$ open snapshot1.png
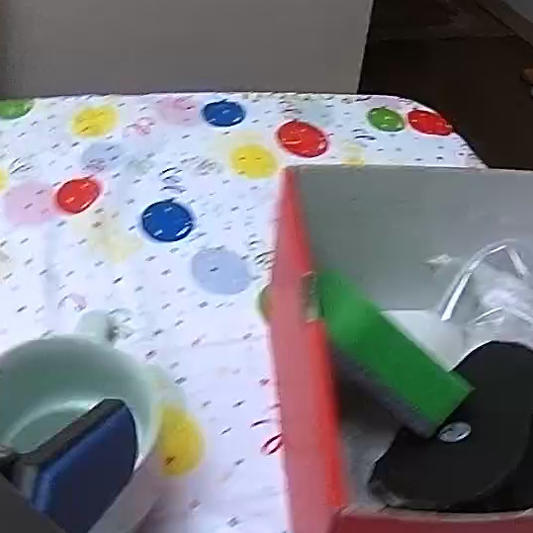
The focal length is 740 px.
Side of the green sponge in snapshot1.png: right.
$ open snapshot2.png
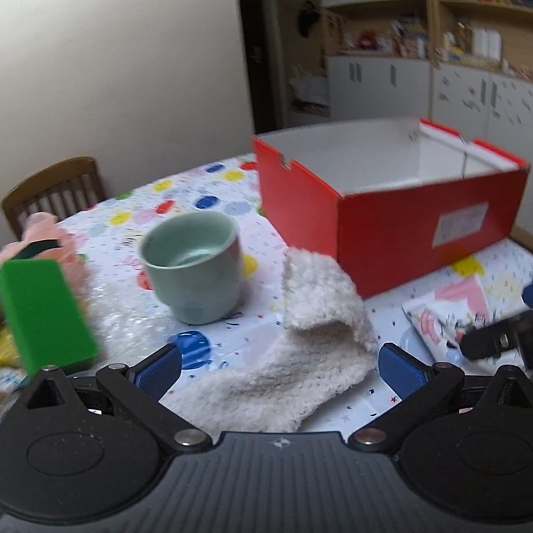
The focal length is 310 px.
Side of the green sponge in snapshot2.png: left.
